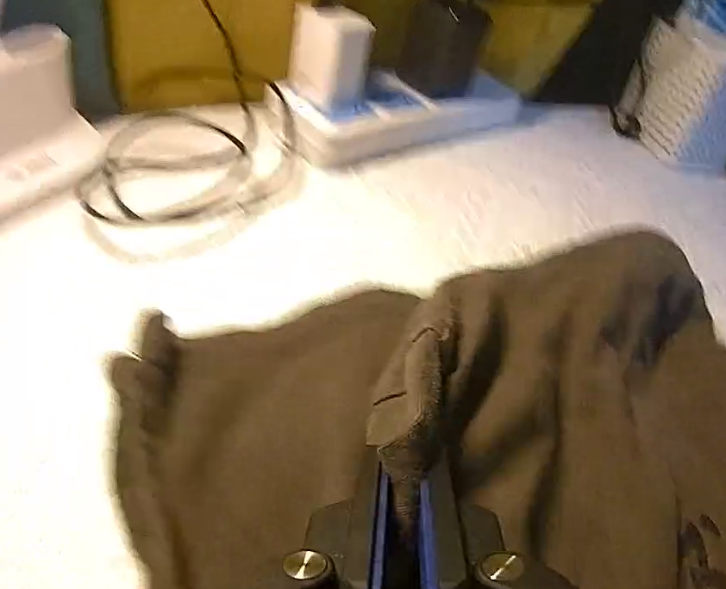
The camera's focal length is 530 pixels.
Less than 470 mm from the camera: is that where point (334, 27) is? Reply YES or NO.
YES

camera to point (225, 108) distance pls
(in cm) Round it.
around 33 cm

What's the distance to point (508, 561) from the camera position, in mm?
around 76 mm

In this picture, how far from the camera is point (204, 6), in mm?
around 272 mm

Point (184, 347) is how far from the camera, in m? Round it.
around 0.19 m

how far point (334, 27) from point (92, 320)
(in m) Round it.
around 0.19 m

